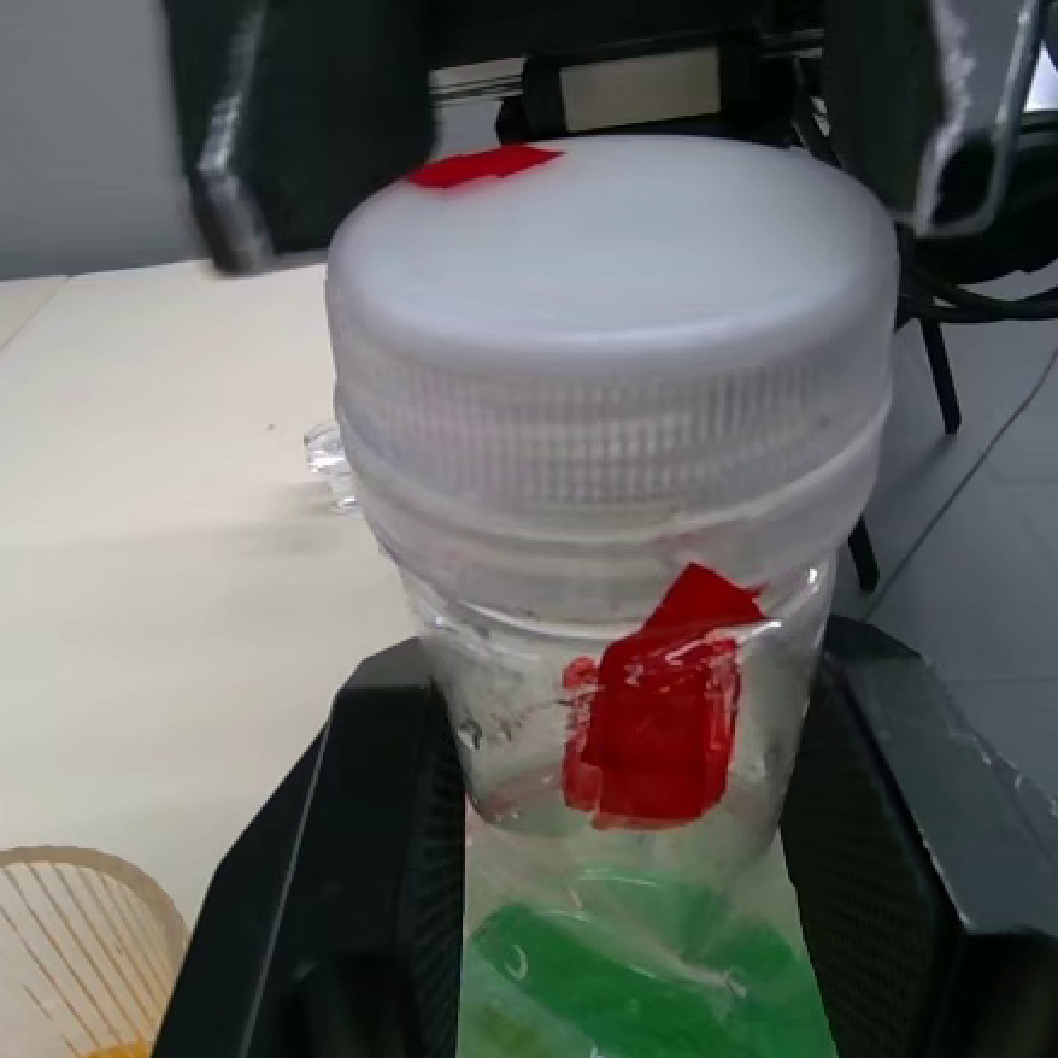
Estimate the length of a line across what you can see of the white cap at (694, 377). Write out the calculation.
Actual size ≈ 3.5 cm
Endpoints: (338, 377), (888, 377)
Apparent size = 888 - 338 = 550 px
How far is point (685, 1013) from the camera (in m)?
0.092
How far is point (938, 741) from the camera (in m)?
0.065
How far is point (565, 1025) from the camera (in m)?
0.094
